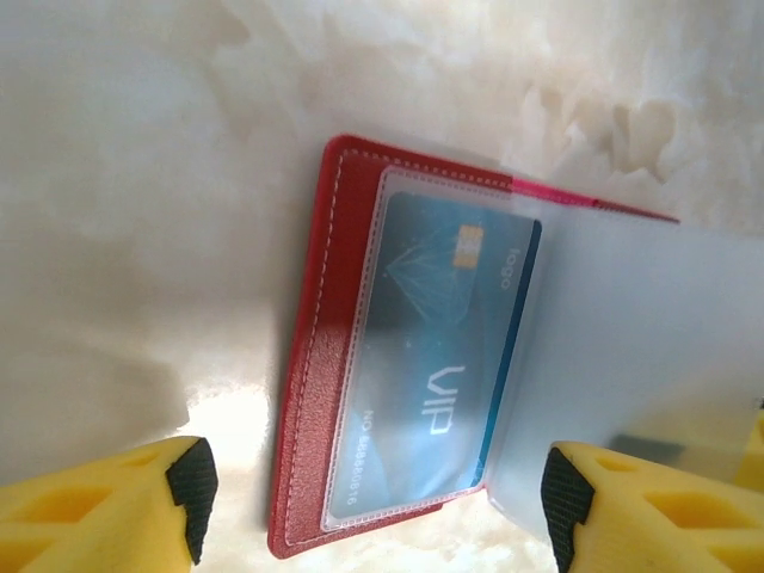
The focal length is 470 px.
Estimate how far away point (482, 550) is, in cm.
17.8
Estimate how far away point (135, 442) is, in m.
0.10
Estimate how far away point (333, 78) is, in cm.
10.1
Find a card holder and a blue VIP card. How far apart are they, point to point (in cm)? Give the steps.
Card holder: at (309, 358), depth ≈ 10.9 cm
Blue VIP card: at (443, 370), depth ≈ 13.0 cm
Offset across the image ≈ 3.5 cm
Depth offset = 13.0 − 10.9 = 2.1 cm
Total distance = √(offset across the image² + depth offset²) = √(3.5² + 2.1²) = 4.1 cm
